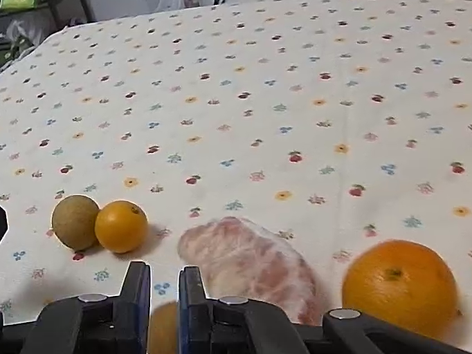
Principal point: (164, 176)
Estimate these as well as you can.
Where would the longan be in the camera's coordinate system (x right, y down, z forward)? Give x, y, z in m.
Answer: [-0.045, 0.034, 0.251]
